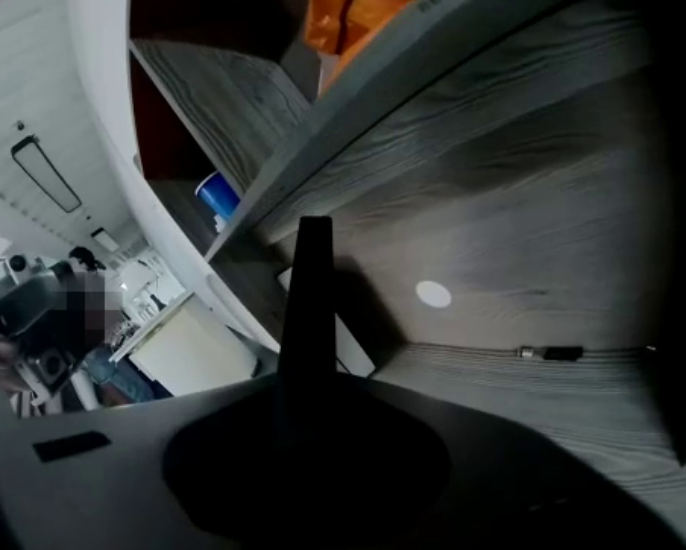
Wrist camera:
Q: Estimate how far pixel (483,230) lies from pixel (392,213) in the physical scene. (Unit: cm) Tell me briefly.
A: ~10.0 centimeters
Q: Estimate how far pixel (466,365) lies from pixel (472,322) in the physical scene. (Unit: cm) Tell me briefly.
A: ~6.8 centimeters
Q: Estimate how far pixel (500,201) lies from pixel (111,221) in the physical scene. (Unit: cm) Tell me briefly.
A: ~447.7 centimeters
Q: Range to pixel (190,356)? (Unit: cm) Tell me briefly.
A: 83.0 centimeters, roughly.
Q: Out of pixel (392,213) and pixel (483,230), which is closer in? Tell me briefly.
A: Closer: pixel (483,230)
